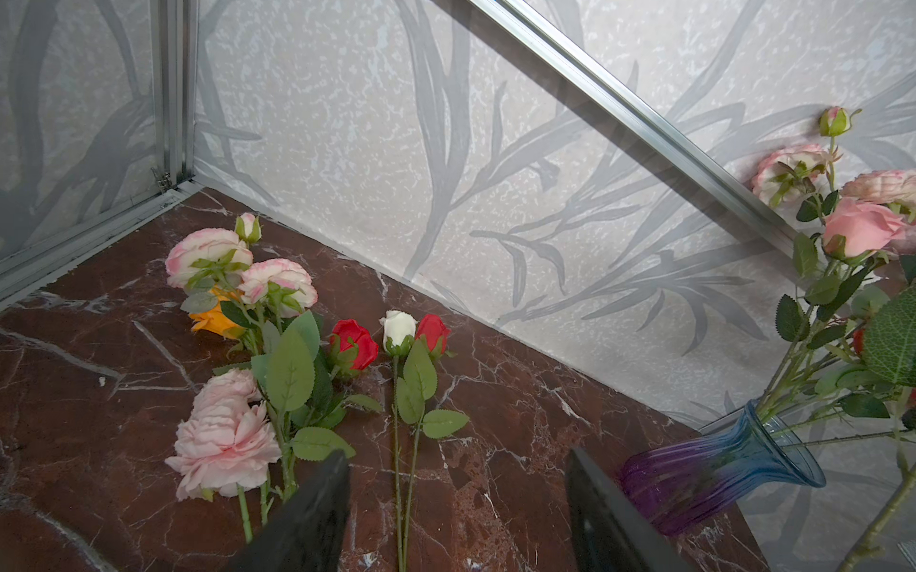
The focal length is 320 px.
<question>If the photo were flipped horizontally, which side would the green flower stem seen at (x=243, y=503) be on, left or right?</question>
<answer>right</answer>
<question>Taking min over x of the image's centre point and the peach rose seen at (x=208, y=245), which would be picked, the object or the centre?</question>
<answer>the object</answer>
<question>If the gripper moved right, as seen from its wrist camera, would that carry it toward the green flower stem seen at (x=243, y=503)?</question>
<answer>no</answer>
